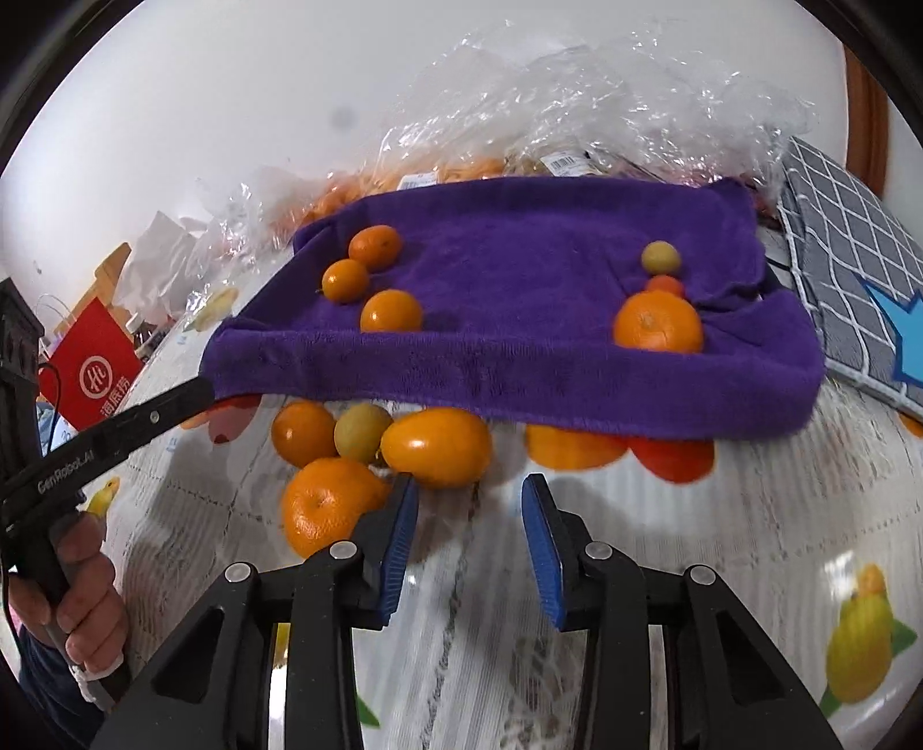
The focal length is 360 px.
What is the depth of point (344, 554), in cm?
7.2
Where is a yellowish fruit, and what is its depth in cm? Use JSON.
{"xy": [360, 430], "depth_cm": 13.7}
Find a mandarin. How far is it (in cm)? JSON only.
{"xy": [327, 508], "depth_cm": 10.4}
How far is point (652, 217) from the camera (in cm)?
22.5
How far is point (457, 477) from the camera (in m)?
0.12
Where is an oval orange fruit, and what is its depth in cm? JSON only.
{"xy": [439, 443], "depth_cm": 11.7}
